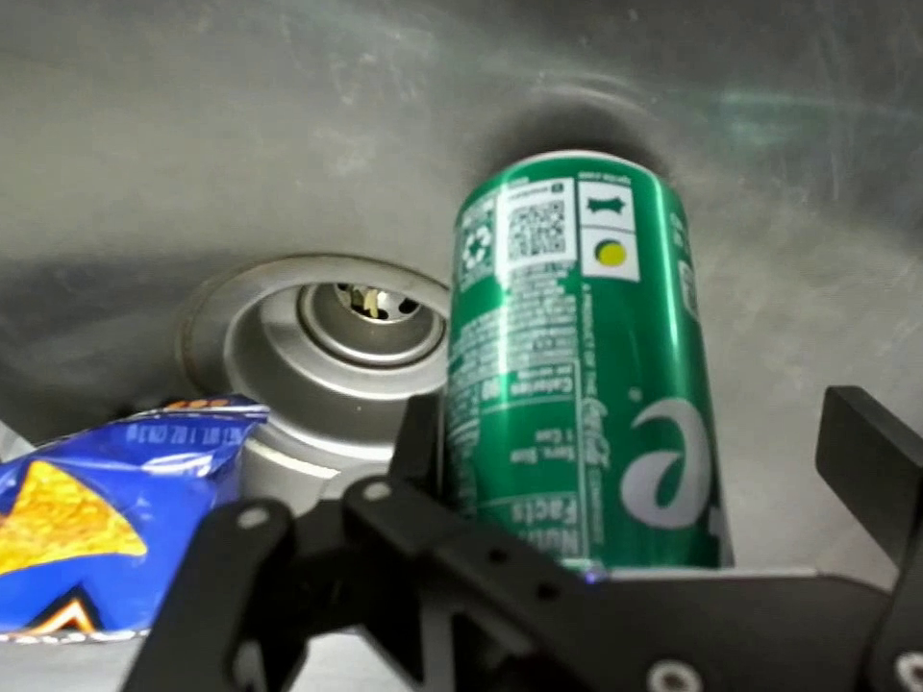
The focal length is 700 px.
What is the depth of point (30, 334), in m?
0.207
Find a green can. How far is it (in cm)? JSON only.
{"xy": [580, 414], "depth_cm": 13.0}
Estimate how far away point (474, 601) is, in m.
0.087
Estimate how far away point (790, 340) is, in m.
0.193
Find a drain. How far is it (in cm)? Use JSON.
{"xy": [306, 342], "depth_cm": 22.2}
